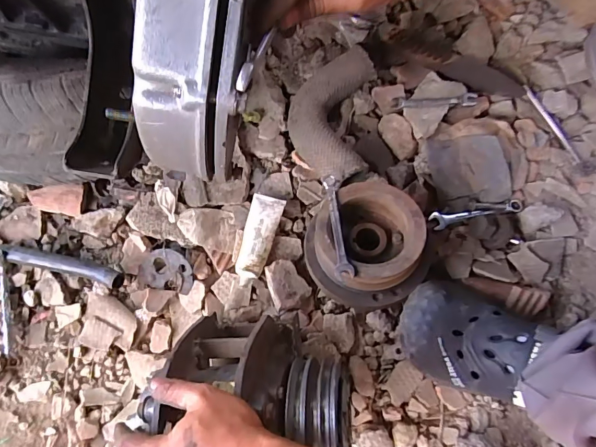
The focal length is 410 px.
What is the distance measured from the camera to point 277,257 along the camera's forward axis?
1.857 ft

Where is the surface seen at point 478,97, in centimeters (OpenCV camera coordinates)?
(27.7, -19.5, 65.6)

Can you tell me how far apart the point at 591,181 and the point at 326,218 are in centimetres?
41.9

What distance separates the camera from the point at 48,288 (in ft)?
1.778

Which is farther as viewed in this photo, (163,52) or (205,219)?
(205,219)

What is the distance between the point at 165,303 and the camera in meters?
0.538

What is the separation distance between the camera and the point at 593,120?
0.654 m

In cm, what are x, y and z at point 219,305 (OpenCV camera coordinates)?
(-10.5, 11.0, 54.7)

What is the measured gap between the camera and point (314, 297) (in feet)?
1.844

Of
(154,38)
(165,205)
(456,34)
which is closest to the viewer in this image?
(154,38)

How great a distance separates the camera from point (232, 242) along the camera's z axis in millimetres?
572

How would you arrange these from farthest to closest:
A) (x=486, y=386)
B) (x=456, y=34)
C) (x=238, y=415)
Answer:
(x=456, y=34), (x=486, y=386), (x=238, y=415)

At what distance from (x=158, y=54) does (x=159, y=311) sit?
37.9 cm

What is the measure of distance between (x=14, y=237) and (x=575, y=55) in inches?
34.60

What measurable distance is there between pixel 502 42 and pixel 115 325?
2.398 ft

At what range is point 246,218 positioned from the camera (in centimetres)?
57.7

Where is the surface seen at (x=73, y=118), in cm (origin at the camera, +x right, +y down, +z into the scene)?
(-25.7, -12.0, 46.0)

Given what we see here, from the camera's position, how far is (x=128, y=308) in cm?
54.7

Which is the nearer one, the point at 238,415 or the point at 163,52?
the point at 163,52

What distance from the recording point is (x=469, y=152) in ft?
2.004

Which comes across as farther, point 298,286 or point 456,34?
point 456,34

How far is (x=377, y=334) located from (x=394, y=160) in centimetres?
25.3

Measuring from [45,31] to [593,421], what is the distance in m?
0.629
